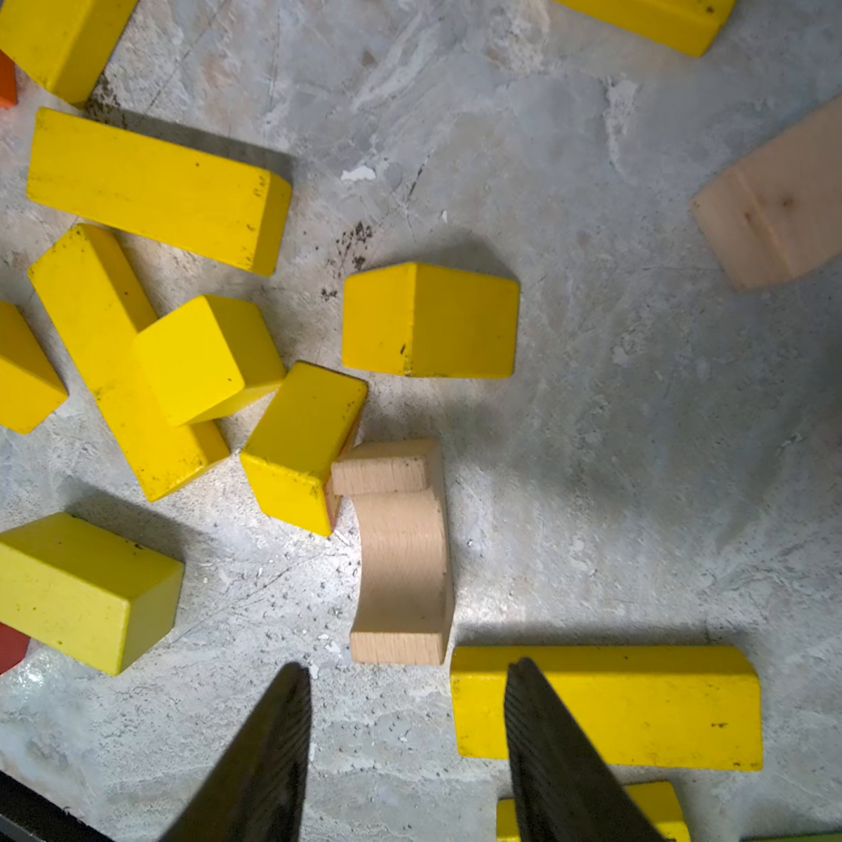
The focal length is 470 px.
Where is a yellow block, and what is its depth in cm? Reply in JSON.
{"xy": [163, 191], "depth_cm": 15.4}
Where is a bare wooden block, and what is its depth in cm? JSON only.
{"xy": [827, 185], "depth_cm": 10.9}
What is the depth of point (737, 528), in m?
0.148
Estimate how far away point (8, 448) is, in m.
0.196
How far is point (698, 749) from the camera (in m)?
0.144
